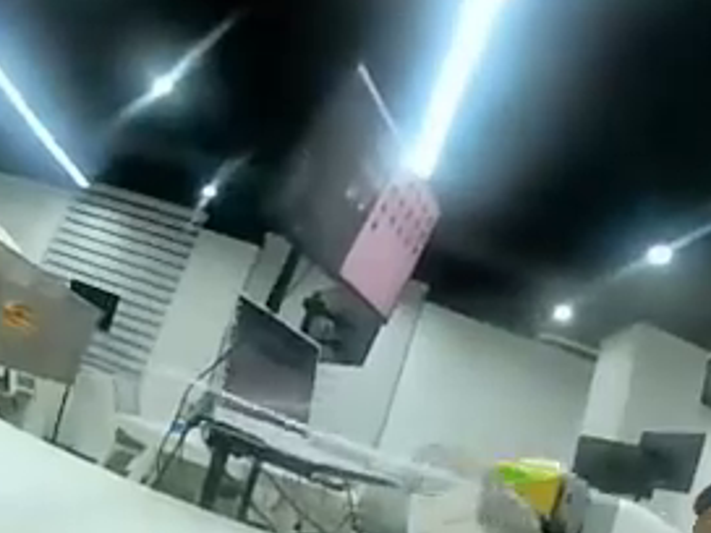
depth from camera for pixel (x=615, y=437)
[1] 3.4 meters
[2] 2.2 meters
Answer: [1] 3.4 meters
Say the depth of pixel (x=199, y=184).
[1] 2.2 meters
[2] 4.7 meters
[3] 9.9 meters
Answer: [2] 4.7 meters
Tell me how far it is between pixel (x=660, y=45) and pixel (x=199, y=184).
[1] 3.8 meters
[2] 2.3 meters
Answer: [1] 3.8 meters
